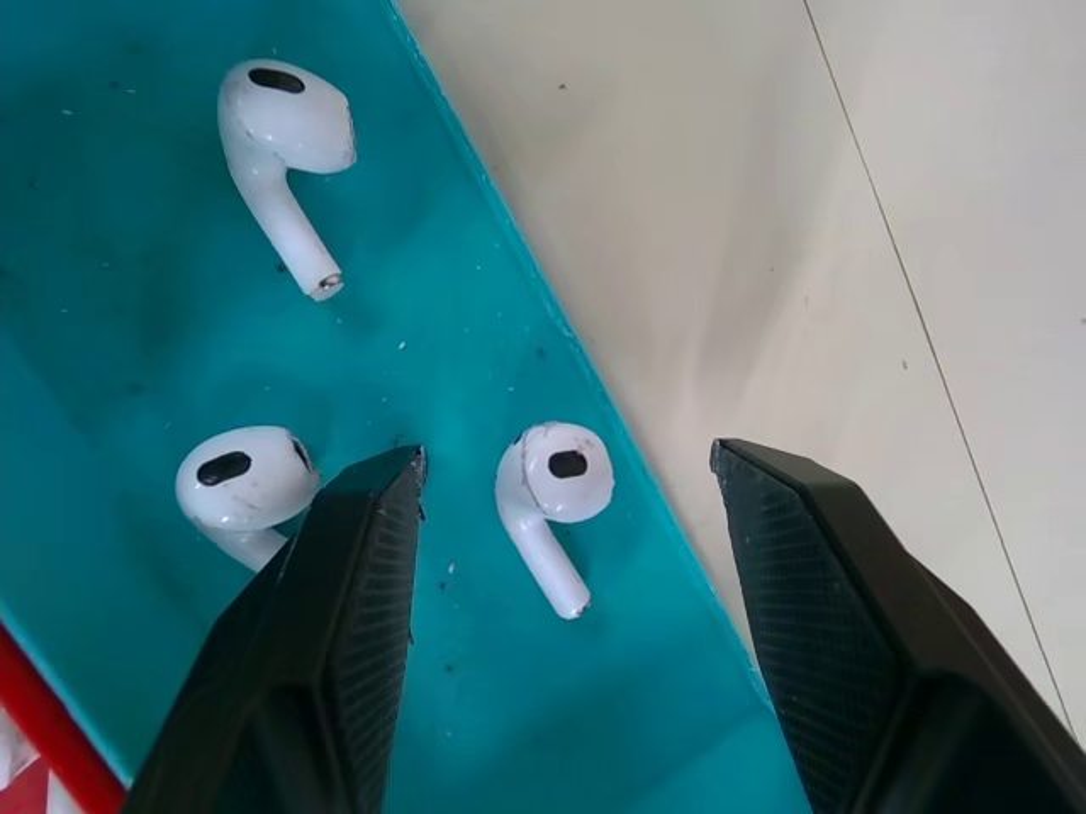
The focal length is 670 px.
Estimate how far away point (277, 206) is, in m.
0.107
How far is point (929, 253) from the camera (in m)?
0.152
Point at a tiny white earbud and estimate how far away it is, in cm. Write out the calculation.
Pixel: (246, 479)
Edge pixels: (205, 535), (290, 434)
Size in the image = sqrt((290 - 205)**2 + (535 - 434)**2) = 132 px
Actual size ~ 2.0 cm
Distance = focal length * actual size / size in the image = 670 * 2.0 / 132 = 10.2 cm
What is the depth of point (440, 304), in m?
0.127
